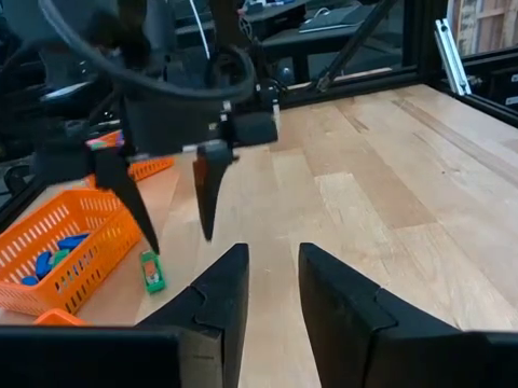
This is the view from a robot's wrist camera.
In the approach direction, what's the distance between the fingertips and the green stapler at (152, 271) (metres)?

0.186

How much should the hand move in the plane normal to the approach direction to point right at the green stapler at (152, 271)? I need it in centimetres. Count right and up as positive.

[-9.2, -12.0]

